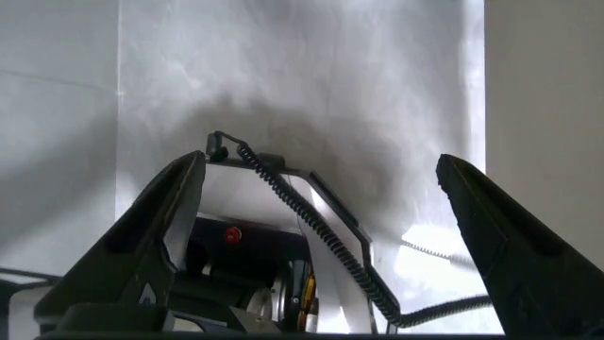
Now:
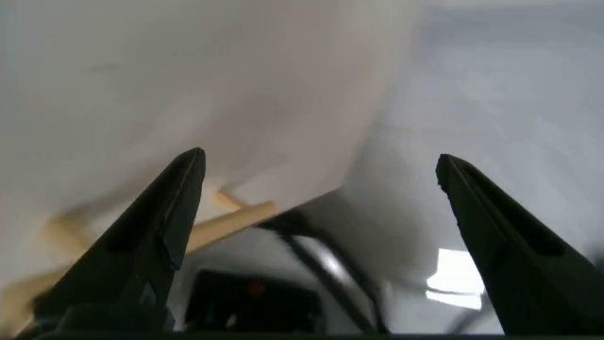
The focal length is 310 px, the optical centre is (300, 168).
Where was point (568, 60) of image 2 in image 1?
out of view
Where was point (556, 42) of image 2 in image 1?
out of view
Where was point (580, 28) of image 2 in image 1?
out of view
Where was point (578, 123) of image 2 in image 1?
out of view
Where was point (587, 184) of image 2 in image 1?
out of view
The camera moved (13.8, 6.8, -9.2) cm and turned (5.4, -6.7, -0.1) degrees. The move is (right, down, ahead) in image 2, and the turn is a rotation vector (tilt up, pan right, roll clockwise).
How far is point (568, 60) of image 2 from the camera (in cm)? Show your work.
In image 1: out of view, so can't triangulate
Estimated depth ≈ 61.3 cm
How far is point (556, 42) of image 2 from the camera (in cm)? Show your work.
In image 1: out of view, so can't triangulate
Estimated depth ≈ 61.7 cm
